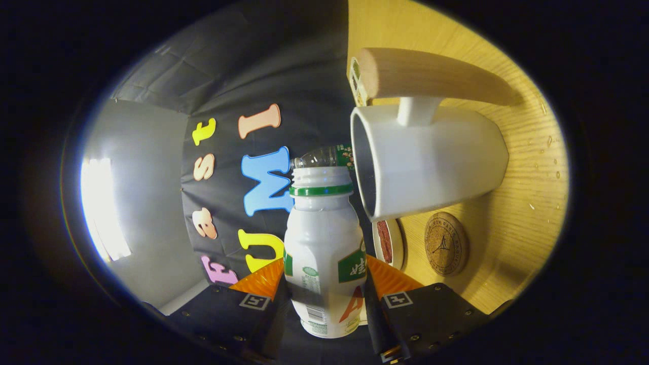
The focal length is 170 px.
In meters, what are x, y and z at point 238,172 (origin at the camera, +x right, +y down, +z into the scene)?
(-0.501, -0.103, 0.818)

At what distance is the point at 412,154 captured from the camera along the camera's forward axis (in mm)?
55

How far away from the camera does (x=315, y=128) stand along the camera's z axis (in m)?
0.763

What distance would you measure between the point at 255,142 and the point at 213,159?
0.329 metres

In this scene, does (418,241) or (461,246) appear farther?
(418,241)

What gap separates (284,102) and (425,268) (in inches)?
37.83

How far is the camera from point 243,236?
0.818 m

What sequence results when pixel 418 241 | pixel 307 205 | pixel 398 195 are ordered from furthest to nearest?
pixel 418 241
pixel 307 205
pixel 398 195

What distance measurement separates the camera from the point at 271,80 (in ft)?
2.266

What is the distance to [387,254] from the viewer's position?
29.7cm

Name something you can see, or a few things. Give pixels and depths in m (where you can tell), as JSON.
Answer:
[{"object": "green label", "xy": [344, 157], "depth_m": 0.316}, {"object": "long wooden handle", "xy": [433, 74]}, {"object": "wooden table", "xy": [507, 238]}, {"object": "dark printed emblem", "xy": [446, 243], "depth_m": 0.118}]

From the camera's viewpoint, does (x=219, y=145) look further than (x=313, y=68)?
Yes

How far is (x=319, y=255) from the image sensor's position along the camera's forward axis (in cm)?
8.5

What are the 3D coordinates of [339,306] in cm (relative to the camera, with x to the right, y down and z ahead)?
(0.7, 9.6, 8.9)

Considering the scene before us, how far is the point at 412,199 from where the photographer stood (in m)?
0.062

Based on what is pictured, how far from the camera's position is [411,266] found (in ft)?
0.731

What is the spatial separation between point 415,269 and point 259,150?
86.2cm

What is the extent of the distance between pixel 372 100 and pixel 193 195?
1201mm
